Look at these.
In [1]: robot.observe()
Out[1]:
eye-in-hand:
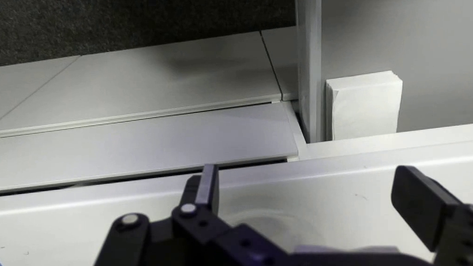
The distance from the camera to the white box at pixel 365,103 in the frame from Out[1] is 51.3 centimeters.
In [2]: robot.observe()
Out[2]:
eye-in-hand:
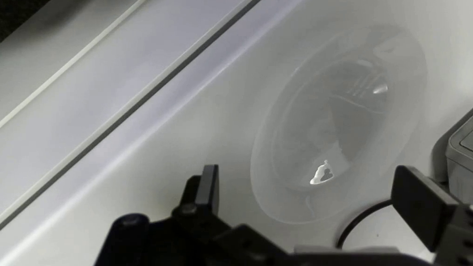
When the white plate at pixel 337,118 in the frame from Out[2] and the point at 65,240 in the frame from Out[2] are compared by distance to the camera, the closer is the point at 65,240 in the frame from Out[2].
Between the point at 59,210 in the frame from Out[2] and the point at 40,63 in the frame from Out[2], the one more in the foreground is the point at 59,210 in the frame from Out[2].
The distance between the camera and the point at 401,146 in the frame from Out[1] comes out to 45.8 centimeters.
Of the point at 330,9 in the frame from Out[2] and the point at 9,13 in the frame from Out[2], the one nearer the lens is the point at 330,9 in the frame from Out[2].
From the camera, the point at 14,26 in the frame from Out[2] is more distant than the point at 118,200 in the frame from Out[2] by 69.6 centimeters.
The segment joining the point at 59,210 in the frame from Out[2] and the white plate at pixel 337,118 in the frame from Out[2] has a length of 22.2 centimeters.
